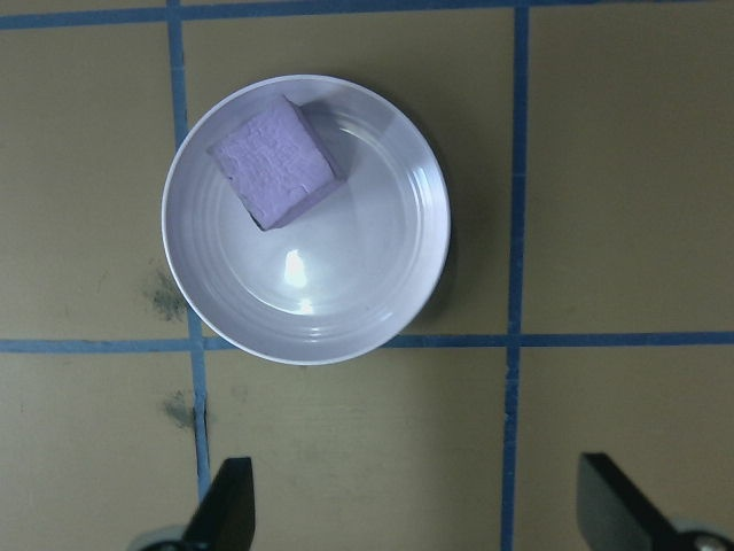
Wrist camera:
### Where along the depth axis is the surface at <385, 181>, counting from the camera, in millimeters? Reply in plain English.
The surface at <385, 181> appears at a camera distance of 376 millimeters.

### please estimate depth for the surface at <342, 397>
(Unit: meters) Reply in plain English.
The depth of the surface at <342, 397> is 0.406 meters.

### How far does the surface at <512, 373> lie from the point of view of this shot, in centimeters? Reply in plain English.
The estimated depth of the surface at <512, 373> from the camera is 39.7 centimeters.

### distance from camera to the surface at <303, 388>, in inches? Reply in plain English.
In this image, the depth of the surface at <303, 388> is roughly 16.0 inches.

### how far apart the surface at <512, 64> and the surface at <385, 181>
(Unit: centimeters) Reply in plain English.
Straight-line distance, the surface at <512, 64> to the surface at <385, 181>: 11.7 centimeters.

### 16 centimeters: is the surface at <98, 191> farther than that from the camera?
yes

